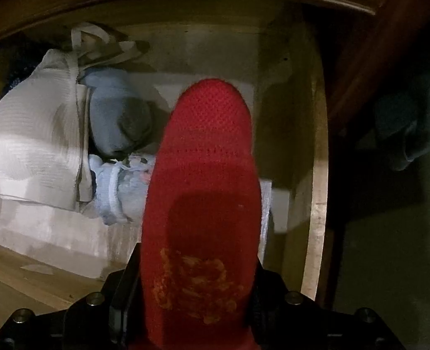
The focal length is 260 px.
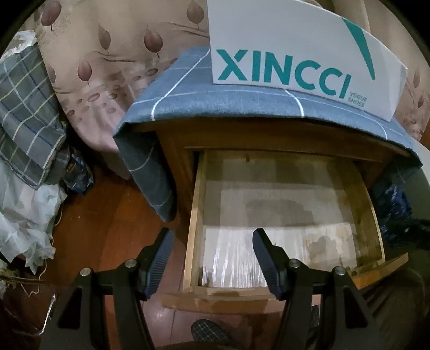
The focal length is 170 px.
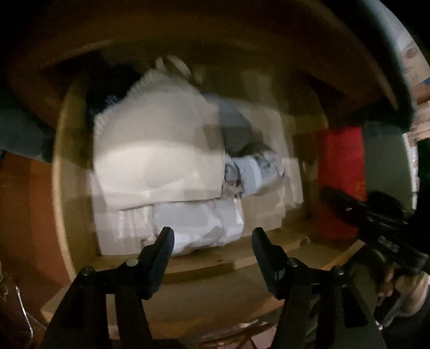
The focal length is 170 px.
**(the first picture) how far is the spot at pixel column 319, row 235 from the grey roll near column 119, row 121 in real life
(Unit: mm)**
169 mm

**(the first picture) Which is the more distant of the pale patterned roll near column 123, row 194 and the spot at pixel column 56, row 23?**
the spot at pixel column 56, row 23

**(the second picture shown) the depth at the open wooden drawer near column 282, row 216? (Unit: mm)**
302 mm

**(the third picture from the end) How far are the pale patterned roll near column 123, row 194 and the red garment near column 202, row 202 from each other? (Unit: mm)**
116 mm

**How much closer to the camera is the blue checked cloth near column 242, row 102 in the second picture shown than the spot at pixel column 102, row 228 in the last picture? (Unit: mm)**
50 mm

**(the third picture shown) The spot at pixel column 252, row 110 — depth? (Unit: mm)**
248 mm

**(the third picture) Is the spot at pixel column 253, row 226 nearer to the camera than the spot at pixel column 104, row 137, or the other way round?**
the spot at pixel column 104, row 137

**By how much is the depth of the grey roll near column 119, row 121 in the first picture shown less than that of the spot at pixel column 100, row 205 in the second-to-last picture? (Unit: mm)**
453 mm

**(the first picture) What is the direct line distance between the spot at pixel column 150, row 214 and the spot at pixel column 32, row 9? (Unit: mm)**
144 mm

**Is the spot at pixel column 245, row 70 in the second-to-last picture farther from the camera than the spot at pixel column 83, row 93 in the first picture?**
nope

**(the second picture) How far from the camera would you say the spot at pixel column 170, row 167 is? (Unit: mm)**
259 mm

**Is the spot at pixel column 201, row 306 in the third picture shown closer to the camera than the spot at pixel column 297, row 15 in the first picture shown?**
yep

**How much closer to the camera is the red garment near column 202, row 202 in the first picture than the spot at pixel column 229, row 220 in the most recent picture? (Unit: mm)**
90 mm

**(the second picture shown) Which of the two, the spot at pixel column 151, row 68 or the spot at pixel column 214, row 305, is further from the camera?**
the spot at pixel column 151, row 68

